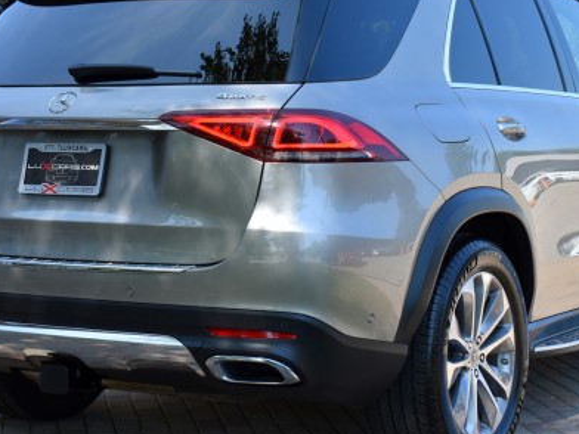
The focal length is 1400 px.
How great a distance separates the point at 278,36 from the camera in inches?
177

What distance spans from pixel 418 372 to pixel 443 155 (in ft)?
2.41

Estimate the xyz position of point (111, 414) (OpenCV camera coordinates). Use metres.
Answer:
(-0.77, 0.85, 6.07)

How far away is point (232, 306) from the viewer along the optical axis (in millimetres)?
4251

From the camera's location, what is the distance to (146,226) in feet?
14.3

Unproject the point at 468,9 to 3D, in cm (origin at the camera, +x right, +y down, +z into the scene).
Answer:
(68, -79, 528)

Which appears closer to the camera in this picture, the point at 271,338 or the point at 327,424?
the point at 271,338

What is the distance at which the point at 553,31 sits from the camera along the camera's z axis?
5.97 m

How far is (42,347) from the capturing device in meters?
4.49

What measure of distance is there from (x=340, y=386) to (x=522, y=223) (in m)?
1.24

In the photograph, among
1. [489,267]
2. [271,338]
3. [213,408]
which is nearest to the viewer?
[271,338]

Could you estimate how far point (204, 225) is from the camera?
431 cm

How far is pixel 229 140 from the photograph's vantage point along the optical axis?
4.31m

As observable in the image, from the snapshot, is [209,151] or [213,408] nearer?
[209,151]

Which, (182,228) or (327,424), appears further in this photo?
(327,424)

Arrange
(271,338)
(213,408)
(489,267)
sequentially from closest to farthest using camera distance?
(271,338), (489,267), (213,408)

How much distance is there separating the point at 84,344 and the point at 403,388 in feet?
3.50

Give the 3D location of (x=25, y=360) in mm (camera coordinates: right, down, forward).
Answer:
(-864, 472, 4600)

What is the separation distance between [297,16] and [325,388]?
1.20 meters

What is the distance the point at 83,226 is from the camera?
445cm

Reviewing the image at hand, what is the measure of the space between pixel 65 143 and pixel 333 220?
0.94m

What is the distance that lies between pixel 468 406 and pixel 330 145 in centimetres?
126

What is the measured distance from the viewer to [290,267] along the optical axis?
13.8ft
